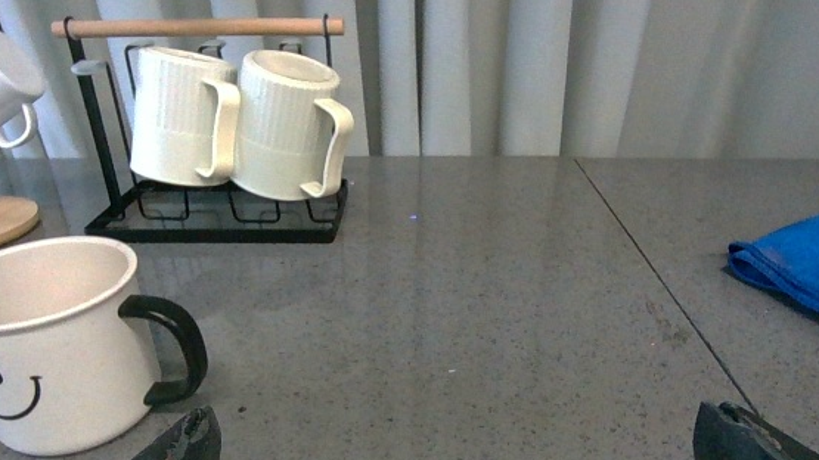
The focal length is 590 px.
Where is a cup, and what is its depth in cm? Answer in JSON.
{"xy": [42, 345], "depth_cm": 26.7}
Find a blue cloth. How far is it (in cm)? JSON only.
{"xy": [806, 264], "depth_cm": 43.7}
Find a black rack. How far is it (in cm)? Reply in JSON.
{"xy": [213, 205], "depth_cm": 60.4}
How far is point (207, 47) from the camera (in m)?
0.529
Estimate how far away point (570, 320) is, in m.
0.416
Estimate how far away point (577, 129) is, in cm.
74.8
